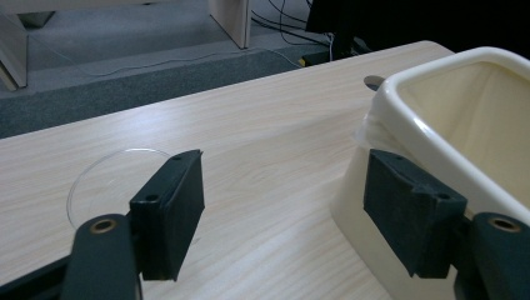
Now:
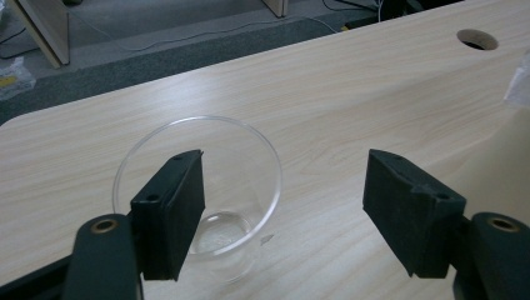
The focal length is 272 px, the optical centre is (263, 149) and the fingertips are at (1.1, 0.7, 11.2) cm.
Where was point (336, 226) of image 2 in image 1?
[250, 230]
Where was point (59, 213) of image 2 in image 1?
[17, 227]
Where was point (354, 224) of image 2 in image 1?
[264, 228]
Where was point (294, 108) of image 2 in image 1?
[227, 137]
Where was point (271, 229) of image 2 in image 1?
[199, 234]
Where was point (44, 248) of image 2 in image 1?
[1, 257]
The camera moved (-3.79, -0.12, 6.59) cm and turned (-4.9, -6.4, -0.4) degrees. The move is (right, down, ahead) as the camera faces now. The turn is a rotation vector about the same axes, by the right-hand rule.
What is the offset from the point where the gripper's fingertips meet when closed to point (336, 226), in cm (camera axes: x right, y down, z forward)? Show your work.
In image 1: (250, 230)
Lens distortion: small
Corrected for the turn = (250, 230) rotated by (4.9, 6.4, 0.4) degrees = (280, 205)
Shift in x = 280 − 336 = -56 px
Pixels from centre = 280 − 263 = 17 px
Depth = (focal length × move right − pixels from centre × move ahead) / shift = (272 × (-3.79) − 17 × 6.59) / (-56) = (-1030.88 − 112.03) / (-56) = -1142.91 / (-56) = 20.4 cm
Right of the camera = (x − centre x) × depth / focal length = (336 − 263) × 20.4 / 272 = 5.5 cm
Down from the camera = (y − centre y) × depth / focal length = (226 − 149) × 20.4 / 272 = 5.8 cm
Offset = (right, down, depth) − fingertips = (5.5, 5.8, 20.4) − (1.1, 0.7, 11.2) = (4.4, 5.1, 9.2) cm
Would closing now pinch that exact spot? no
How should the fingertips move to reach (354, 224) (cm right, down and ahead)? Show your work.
In image 1: (264, 228)
Lens distortion: small
Corrected for the turn = (264, 228) rotated by (4.9, 6.4, 0.4) degrees = (294, 204)
Shift in x = 294 − 354 = -60 px
Pixels from centre = 294 − 263 = 31 px
Depth = (focal length × move right − pixels from centre × move ahead) / shift = (272 × (-3.79) − 31 × 6.59) / (-60) = (-1030.88 − 204.29) / (-60) = -1235.17 / (-60) = 20.6 cm
Right of the camera = (x − centre x) × depth / focal length = (354 − 263) × 20.6 / 272 = 6.9 cm
Down from the camera = (y − centre y) × depth / focal length = (224 − 149) × 20.6 / 272 = 5.7 cm
Offset = (right, down, depth) − fingertips = (6.9, 5.7, 20.6) − (1.1, 0.7, 11.2) = (5.8, 5.0, 9.4) cm
Would closing now pinch that exact spot? no
